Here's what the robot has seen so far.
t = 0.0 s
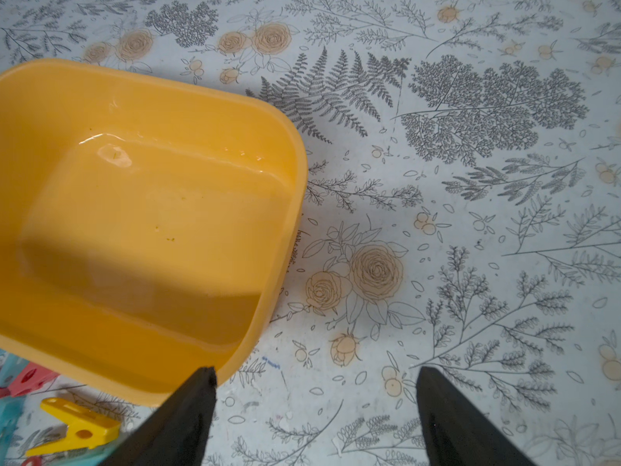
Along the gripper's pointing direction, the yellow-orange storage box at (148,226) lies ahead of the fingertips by 13.1 cm.
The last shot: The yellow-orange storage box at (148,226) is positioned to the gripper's left.
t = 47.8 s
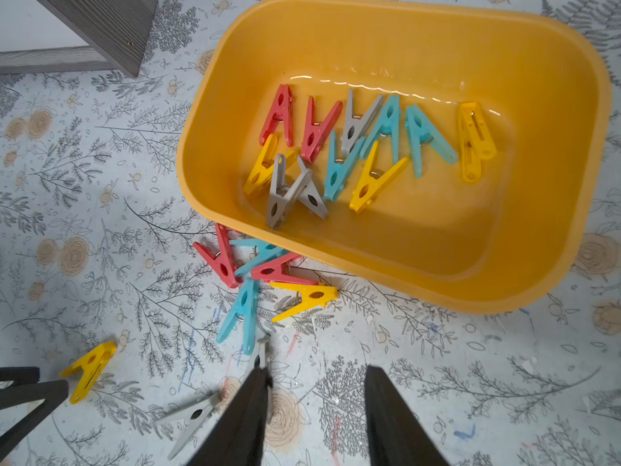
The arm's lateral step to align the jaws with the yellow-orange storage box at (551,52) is 13.6 cm to the right.
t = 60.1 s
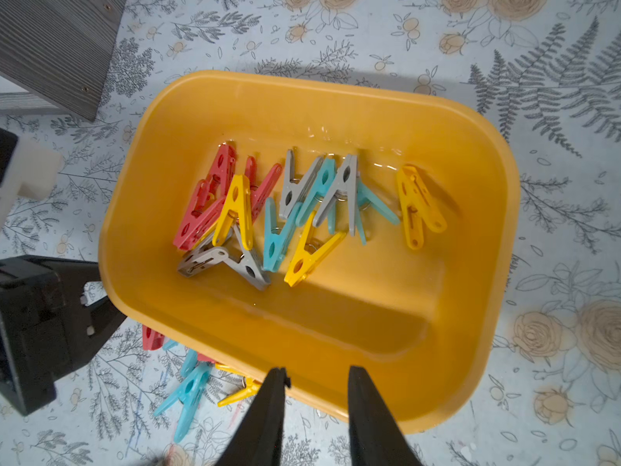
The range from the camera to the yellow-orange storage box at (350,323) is 19.6 cm.
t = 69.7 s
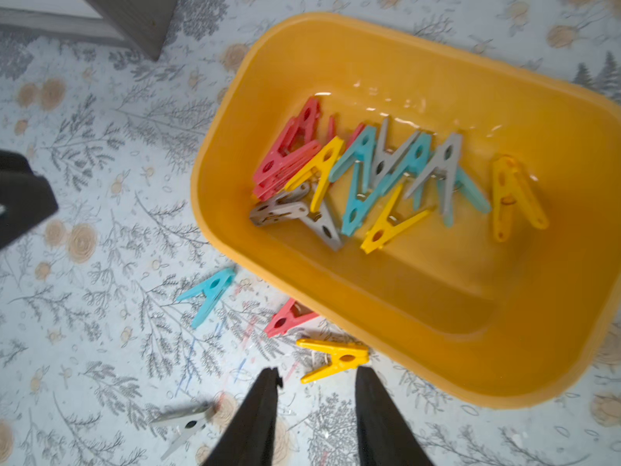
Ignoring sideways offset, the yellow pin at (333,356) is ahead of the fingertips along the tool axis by 7.7 cm.
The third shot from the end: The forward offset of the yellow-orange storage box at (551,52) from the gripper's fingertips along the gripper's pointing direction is 11.8 cm.
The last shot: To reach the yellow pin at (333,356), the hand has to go right.
